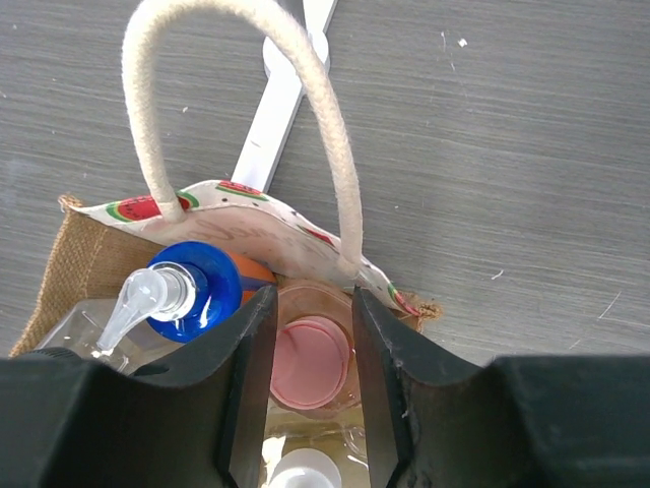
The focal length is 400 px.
Q: Nearer to the end effector: the white cap seen at (x=304, y=471) or the pink cap seen at (x=309, y=360)?
A: The pink cap.
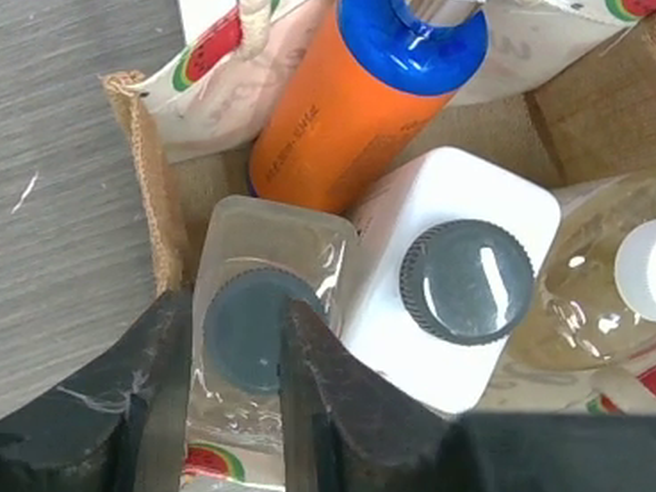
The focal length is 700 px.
Q: Nearer to the end effector: the dark cap seen at (x=250, y=330) or the white square bottle seen at (x=457, y=200)?
A: The dark cap.
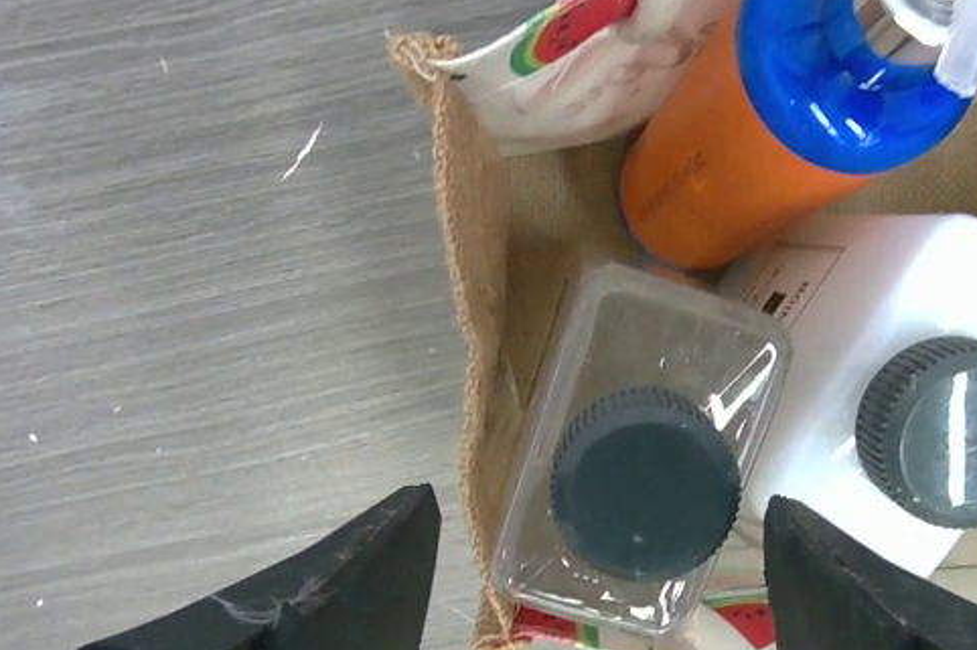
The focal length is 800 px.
Q: Nearer to the end effector: the bag seen at (x=479, y=312) or the blue cap seen at (x=823, y=79)?
A: The bag.
